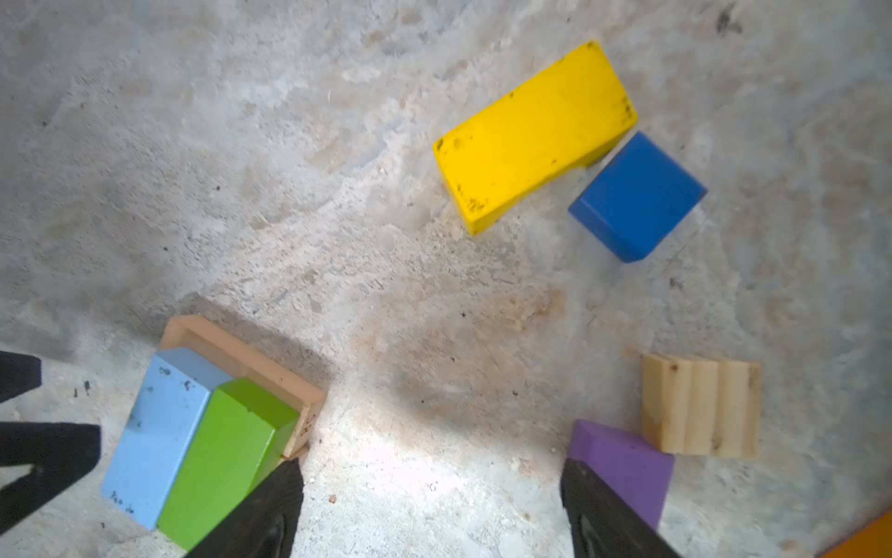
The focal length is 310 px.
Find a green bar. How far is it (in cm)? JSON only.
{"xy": [246, 427], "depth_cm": 11.5}
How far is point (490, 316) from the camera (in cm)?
13.0
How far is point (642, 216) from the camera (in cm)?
10.6
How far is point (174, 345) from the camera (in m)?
0.14
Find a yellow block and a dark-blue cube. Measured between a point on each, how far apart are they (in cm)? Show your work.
Yellow block: at (555, 124), depth ≈ 9.9 cm
Dark-blue cube: at (642, 194), depth ≈ 10.6 cm
Difference across the image ≈ 3.7 cm
Depth difference = 10.6 - 9.9 = 0.7 cm
Total distance = √(difference across the image² + depth difference²) = √(3.7² + 0.7²) = 3.8 cm
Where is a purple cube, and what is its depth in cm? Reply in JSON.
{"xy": [633, 468], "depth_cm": 10.8}
